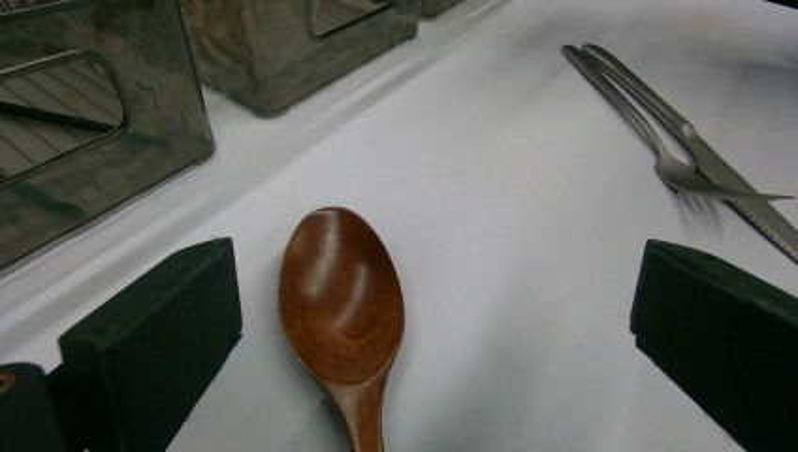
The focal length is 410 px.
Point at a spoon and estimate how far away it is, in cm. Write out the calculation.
Location: (341, 306)
Edges: (283, 329), (401, 329)
Span in pixels = 401 - 283 = 118 px
True span ~ 3.9 cm
Depth = focal length * true span / span in pixels = 410 * 3.9 / 118 = 13.6 cm
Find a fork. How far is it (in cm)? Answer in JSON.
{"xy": [676, 174], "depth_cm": 21.8}
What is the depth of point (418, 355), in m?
0.143
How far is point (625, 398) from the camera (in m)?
0.140
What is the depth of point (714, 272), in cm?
6.9
